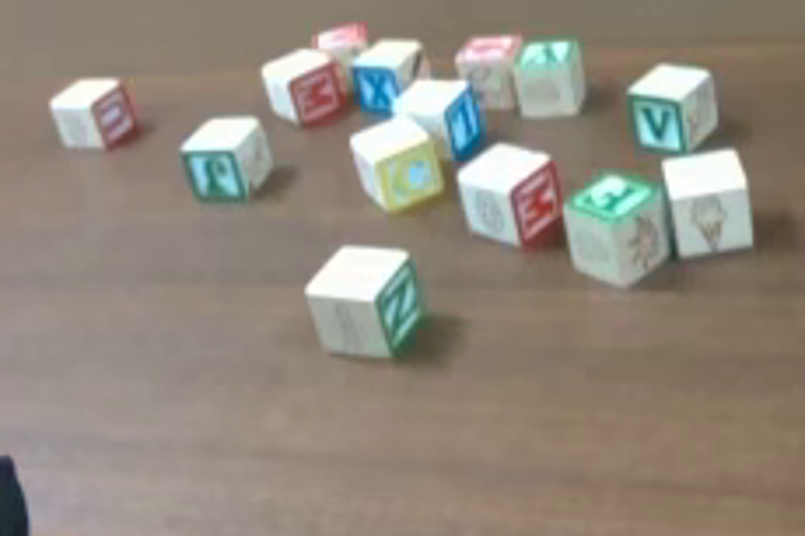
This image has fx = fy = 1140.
Prompt: how wide is the cat cube at column 610, row 218, more than 2.7 centimetres?
[A] Yes [B] No
Response: [A] Yes

Prompt: which one closer to camera, the cat cube at column 610, row 218 or the neighbour cube at column 393, row 152?
[A] the neighbour cube [B] the cat cube
Response: [B] the cat cube

